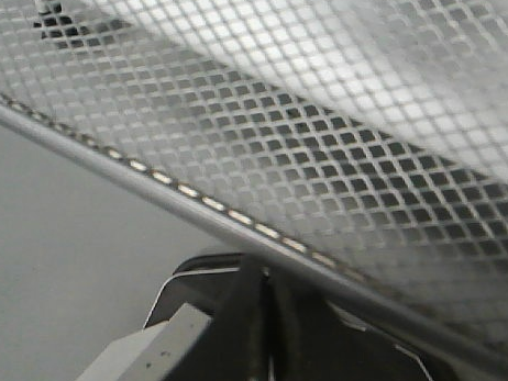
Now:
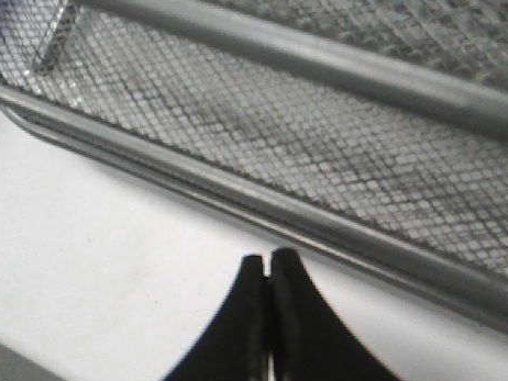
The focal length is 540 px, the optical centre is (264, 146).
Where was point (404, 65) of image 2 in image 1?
moved
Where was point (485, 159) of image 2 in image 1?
out of view
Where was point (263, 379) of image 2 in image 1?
on the gripper
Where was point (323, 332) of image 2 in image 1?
on the gripper
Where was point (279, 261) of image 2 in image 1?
on the gripper
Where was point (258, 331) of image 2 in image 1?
on the gripper
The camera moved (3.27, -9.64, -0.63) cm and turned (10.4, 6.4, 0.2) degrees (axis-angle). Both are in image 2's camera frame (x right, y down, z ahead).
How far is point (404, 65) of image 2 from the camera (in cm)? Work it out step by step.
Same point in image 1: it moved, so can't triangulate
Depth ≈ 6.9 cm
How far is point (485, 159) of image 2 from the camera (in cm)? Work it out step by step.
Same point in image 1: out of view, so can't triangulate
Depth ≈ 21.7 cm
